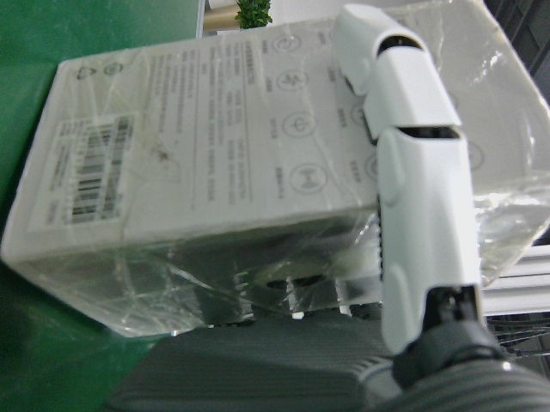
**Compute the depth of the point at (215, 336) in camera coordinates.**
148 mm

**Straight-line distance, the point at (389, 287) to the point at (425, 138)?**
47 mm

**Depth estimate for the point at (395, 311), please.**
115 mm

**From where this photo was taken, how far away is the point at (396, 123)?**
125 mm

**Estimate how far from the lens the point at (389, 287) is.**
118 mm

